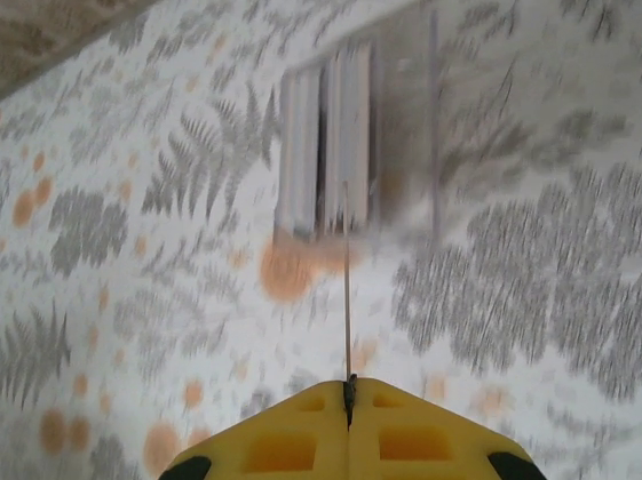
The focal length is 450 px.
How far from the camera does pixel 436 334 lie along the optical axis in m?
0.239

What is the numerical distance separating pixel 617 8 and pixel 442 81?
9.1 centimetres

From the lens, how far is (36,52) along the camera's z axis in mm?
538

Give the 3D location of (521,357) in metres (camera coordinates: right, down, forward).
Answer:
(0.098, 0.058, 0.215)

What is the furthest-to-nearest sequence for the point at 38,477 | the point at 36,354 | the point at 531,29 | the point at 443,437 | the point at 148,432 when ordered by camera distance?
the point at 36,354 → the point at 38,477 → the point at 148,432 → the point at 531,29 → the point at 443,437

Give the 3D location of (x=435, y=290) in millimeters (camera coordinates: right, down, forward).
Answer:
(63, 28, 242)

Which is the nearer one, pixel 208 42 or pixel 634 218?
pixel 634 218

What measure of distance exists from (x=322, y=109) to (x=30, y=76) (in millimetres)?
501

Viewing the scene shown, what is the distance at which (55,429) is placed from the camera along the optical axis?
0.411m

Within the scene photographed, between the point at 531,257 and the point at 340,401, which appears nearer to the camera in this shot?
the point at 340,401

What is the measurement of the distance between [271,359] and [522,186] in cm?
18.5

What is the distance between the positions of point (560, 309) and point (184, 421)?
263 millimetres

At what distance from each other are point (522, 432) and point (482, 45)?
20.6 cm

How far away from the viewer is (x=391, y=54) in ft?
0.905

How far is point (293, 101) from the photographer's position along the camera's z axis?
9.61 inches

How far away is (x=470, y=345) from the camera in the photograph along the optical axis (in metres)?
0.228

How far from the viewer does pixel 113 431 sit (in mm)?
368

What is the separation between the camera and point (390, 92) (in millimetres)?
273

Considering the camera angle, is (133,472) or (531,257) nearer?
(531,257)

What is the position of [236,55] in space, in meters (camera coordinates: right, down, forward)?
(-0.066, -0.145, 0.351)

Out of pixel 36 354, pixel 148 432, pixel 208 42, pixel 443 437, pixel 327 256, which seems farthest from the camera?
pixel 36 354

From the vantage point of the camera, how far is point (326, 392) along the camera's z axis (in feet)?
0.274

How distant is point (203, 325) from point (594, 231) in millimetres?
259
